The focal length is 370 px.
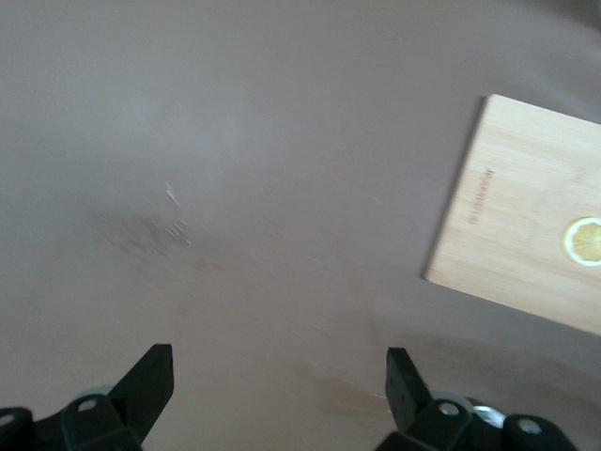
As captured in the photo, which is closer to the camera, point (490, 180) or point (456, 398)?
point (490, 180)

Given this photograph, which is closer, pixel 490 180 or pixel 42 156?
pixel 490 180

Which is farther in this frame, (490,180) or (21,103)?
(21,103)

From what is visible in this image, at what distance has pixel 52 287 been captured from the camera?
507mm

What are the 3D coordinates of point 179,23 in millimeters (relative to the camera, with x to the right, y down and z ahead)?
(-160, -267, 468)

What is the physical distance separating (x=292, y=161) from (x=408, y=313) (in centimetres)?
24.8

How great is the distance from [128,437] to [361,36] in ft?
1.59

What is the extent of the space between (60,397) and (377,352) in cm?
45.5

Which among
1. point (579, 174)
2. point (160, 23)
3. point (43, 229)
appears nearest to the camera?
point (579, 174)

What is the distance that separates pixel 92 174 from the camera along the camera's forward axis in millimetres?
491

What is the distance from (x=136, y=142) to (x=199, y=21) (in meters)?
0.18

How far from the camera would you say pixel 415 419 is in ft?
0.35

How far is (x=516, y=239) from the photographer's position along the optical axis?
0.45m

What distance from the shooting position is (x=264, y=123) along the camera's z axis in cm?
46.9

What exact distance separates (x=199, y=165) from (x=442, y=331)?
15.13 inches

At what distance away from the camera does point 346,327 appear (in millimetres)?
480

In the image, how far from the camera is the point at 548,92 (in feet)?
1.45

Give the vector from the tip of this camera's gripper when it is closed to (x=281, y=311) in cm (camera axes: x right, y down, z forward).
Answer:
(-1.9, 4.7, 32.1)

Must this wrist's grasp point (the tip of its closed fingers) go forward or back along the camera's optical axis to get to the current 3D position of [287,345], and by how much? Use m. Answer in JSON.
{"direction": "forward", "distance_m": 0.324}

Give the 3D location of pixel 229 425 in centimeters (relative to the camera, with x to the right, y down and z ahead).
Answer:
(-10.3, 27.2, 50.2)

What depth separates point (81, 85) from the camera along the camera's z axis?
1.584ft

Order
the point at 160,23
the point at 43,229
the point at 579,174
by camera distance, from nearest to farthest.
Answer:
1. the point at 579,174
2. the point at 160,23
3. the point at 43,229

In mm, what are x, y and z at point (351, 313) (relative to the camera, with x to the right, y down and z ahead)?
(63, 110, 478)

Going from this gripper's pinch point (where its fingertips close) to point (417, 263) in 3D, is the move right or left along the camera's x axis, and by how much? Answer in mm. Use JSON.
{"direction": "right", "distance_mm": 157}

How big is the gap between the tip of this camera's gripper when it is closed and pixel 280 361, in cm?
34.6

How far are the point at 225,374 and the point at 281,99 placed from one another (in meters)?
0.38

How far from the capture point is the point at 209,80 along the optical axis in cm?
47.0
